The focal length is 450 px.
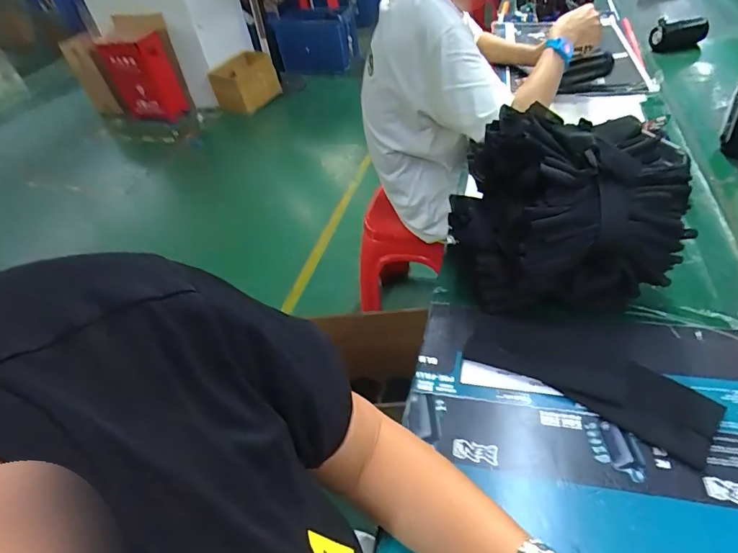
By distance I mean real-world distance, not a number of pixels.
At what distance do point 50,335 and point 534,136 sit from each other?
0.427 metres

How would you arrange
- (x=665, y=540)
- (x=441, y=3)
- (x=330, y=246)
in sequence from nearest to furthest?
1. (x=665, y=540)
2. (x=441, y=3)
3. (x=330, y=246)

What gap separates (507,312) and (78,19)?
2.419 metres

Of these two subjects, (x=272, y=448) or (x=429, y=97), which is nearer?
(x=272, y=448)

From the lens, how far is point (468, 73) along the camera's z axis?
74.8 centimetres

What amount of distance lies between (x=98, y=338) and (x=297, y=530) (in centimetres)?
13.5

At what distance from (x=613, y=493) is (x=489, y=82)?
64.7 cm

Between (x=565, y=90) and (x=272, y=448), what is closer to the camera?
(x=272, y=448)

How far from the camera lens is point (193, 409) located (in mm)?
214

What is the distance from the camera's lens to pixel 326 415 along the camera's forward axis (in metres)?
0.299

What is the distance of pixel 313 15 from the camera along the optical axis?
90.46 inches

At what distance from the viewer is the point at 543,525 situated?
37.2 cm

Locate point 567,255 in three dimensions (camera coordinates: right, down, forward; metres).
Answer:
(0.203, -0.021, 0.438)

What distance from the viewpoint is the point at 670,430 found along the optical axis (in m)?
0.404

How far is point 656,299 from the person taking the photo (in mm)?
523

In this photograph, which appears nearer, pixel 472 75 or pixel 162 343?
pixel 162 343

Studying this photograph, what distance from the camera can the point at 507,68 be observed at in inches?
40.09

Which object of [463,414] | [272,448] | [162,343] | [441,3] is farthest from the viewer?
[441,3]

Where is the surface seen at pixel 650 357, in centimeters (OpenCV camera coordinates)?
(30.0, 8.6, 45.0)

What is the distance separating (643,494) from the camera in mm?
377

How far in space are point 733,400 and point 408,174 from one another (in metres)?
0.750

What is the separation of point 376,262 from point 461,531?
3.029 feet

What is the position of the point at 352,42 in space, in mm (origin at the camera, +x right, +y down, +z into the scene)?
(-75, -1154, 2211)
